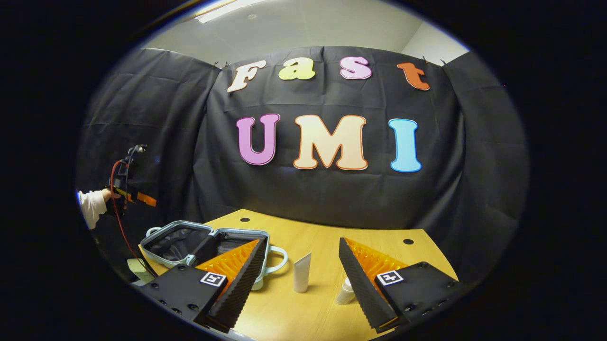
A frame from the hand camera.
**Depth of point (202, 126) from the viewer? A rough figure will do.**
About 951 mm

**distance from camera to the white tube near (301, 273)? A rough figure will do.**
About 300 mm

**What distance separates point (216, 131) from the camera? A rough figure will do.**
About 926 mm

**How far is point (279, 172) from where the picture was taken? A rough figure will do.**
About 827 mm

**Point (187, 129) or point (305, 239): which one is farther away from the camera?**
Point (187, 129)

